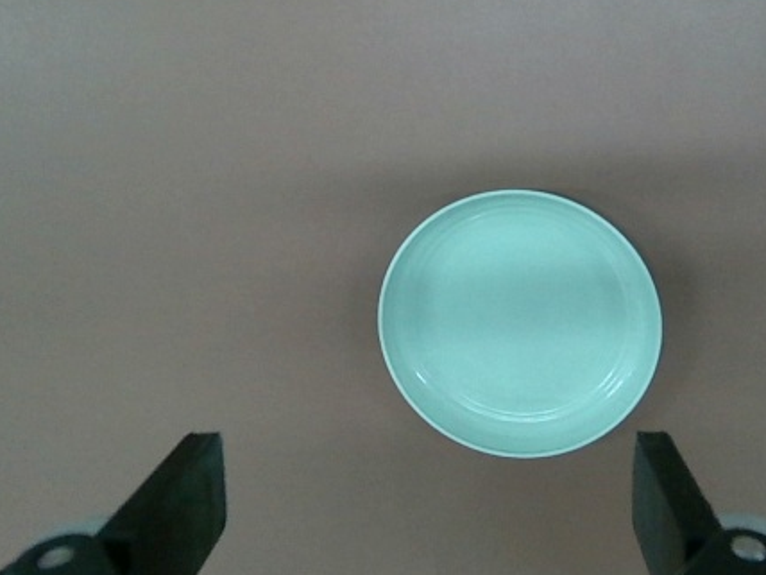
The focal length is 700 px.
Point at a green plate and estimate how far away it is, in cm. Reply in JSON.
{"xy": [523, 328], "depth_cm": 50.2}
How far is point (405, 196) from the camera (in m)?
0.50
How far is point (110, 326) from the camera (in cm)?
54.8
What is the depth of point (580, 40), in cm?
46.6
